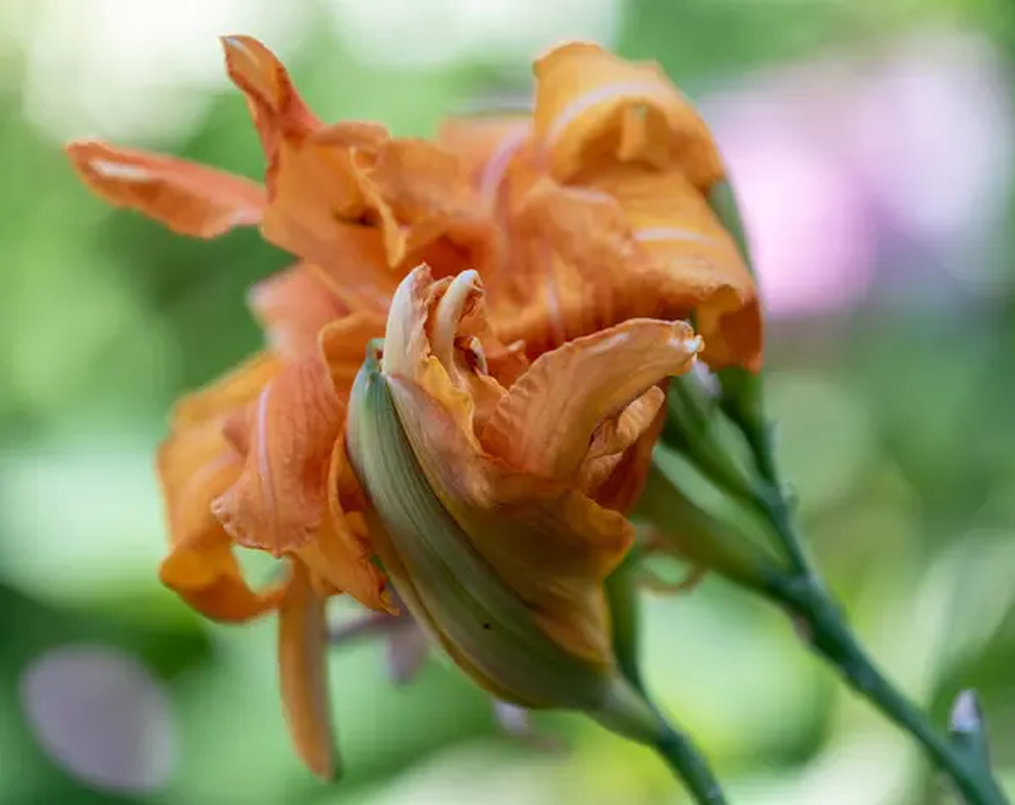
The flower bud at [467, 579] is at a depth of 311 mm.
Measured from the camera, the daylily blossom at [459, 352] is 299 mm away.
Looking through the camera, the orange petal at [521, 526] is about 303 mm away.
